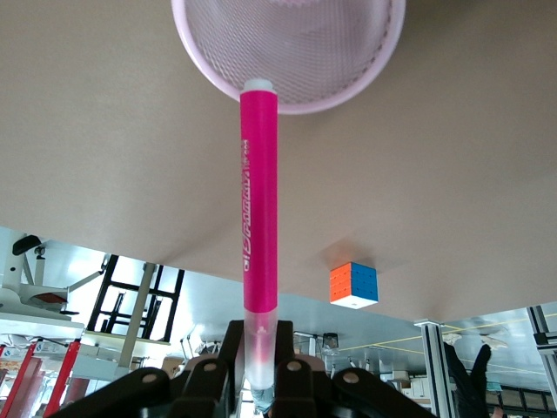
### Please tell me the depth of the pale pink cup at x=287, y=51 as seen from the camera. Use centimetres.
18.8

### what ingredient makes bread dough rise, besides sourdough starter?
yeast

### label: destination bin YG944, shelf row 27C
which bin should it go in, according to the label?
bin YG944

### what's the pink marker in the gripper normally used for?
drawing or coloring

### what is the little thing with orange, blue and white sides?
it's a small puzzle cube.

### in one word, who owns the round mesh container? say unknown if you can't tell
unknown

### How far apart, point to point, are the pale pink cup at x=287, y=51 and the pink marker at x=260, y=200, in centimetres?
10.4

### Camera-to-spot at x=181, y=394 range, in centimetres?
9.9

